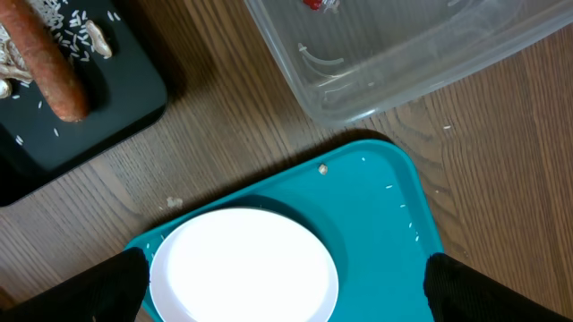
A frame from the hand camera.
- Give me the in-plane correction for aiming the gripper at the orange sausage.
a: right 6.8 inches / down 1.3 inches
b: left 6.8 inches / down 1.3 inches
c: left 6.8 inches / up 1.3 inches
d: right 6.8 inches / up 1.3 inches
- c
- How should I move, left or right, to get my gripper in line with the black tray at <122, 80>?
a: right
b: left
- b
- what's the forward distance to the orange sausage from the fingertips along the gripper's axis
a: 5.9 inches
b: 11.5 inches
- a
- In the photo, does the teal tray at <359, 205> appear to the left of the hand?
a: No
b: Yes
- a
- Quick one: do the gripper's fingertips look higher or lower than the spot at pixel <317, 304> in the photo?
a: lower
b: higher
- b
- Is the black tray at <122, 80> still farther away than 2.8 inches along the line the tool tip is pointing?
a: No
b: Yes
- b
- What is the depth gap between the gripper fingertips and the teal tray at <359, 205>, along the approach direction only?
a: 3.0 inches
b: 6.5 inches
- b
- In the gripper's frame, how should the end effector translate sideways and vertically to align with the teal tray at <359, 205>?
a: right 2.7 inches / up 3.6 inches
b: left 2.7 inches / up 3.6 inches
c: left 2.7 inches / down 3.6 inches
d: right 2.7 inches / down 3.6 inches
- d
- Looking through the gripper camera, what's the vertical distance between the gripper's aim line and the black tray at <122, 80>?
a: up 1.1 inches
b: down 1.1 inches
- a
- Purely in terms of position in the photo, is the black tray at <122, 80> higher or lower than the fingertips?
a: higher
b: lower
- a
